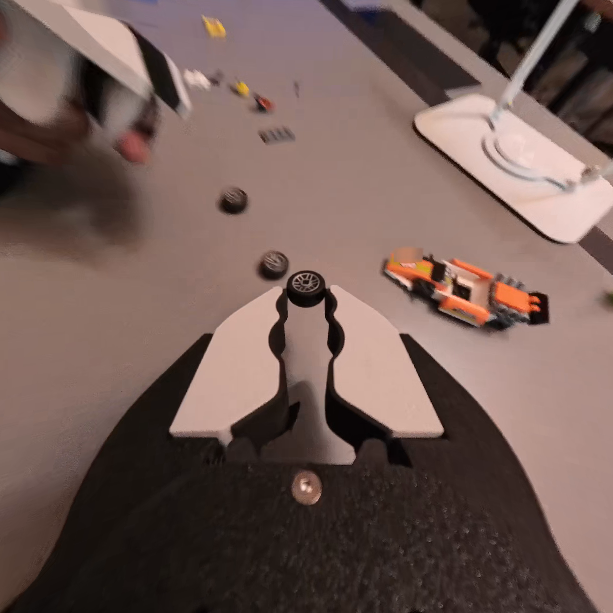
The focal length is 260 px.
**Depth estimate for the orange car at (464, 291), please.**
0.213 meters or so.

**Camera-to-wheel at (305, 288) range?**
It's about 0.133 meters away.

**Estimate the extra distance from the camera to the table at (498, 381) compared with point (411, 439).**
0.127 meters more distance.

**need distance the wheel at (305, 288) to the table at (498, 381)**
About 0.164 meters apart.

